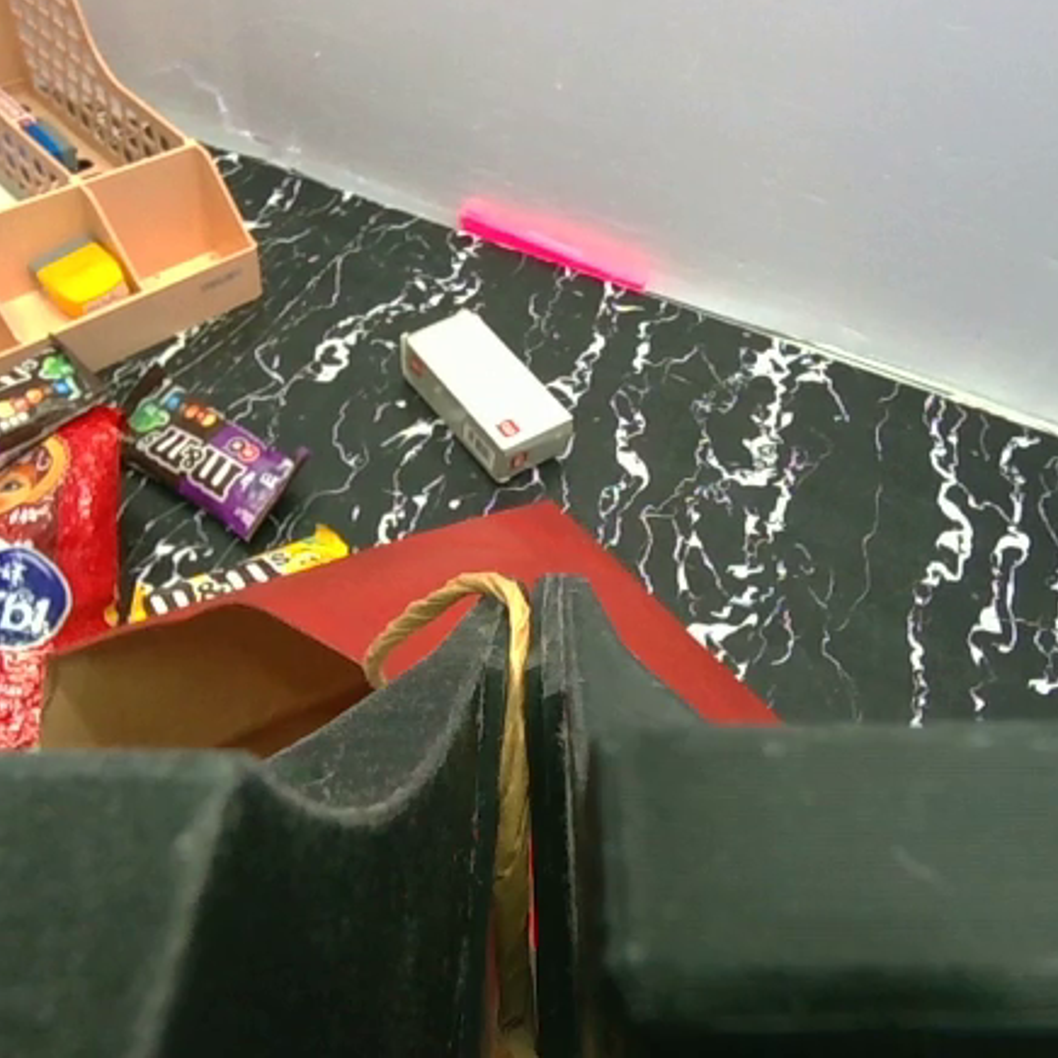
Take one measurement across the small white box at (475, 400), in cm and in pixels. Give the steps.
True size ≈ 6.1 cm
Endpoints: (449, 424), (520, 361)
Size in pixels = √((520 - 449)² + (424 - 361)²) = 95 px
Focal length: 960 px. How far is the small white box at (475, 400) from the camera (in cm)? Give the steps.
Depth = focal length · true size / size in pixels = 960 · 6.1 / 95 = 61.6 cm
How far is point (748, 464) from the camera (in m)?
0.64
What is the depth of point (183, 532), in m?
0.54
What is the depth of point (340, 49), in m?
0.72
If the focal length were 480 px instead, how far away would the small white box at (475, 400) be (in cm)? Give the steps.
Depth = focal length · true size / size in pixels = 480 · 6.1 / 95 = 30.8 cm
